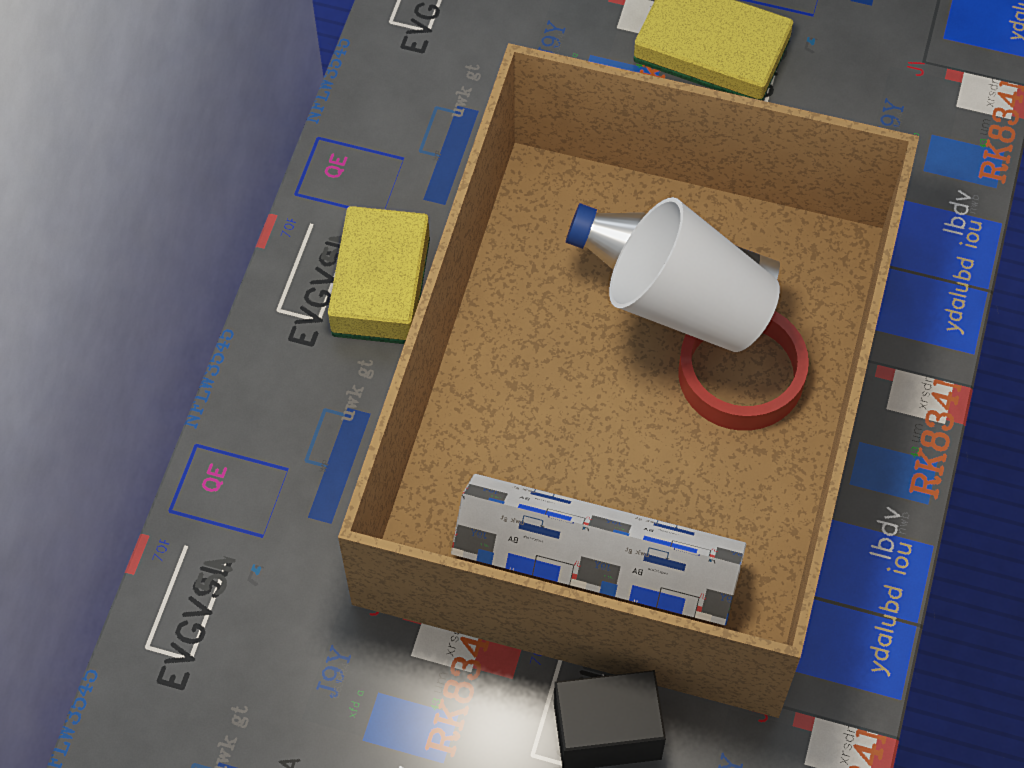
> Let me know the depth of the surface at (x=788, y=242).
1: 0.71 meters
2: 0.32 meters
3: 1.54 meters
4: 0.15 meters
3
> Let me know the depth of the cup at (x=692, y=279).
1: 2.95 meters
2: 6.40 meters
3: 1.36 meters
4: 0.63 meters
3
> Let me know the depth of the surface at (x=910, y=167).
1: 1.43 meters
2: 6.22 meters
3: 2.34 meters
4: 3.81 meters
1
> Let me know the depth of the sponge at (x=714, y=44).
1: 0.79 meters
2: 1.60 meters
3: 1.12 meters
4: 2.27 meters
2
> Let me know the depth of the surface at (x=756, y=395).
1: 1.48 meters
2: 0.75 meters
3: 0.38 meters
1
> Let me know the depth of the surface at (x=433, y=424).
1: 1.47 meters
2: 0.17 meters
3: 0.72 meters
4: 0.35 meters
1
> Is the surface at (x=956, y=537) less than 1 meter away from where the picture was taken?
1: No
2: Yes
1
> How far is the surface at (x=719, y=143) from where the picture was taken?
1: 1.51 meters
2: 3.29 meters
1
